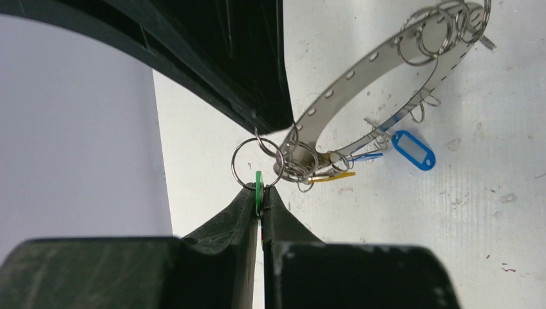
The real width of the blue tag seen at (410, 147) is roughly 2.0 cm.
Measured along its longest side, the blue tag seen at (410, 147) is about 4.5 cm.
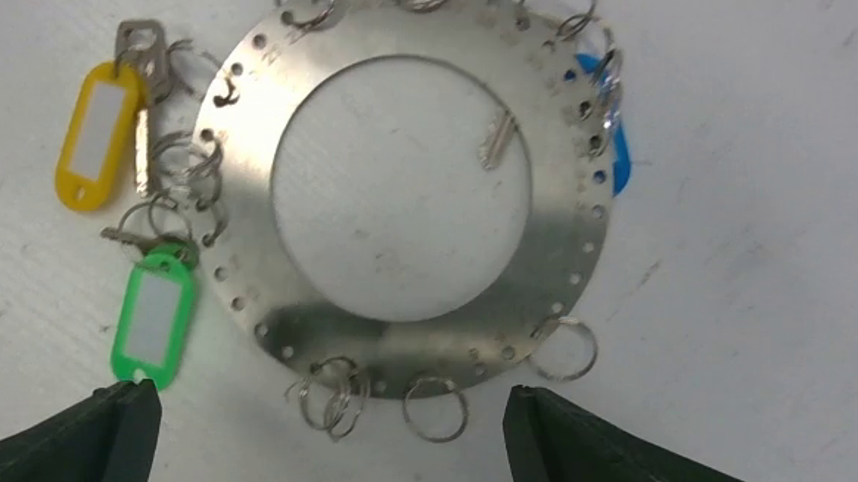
The real width of the yellow tag seen at (109, 99) is roughly 1.8 cm.
Measured along its longest side, the yellow tag seen at (109, 99) is about 4.8 cm.
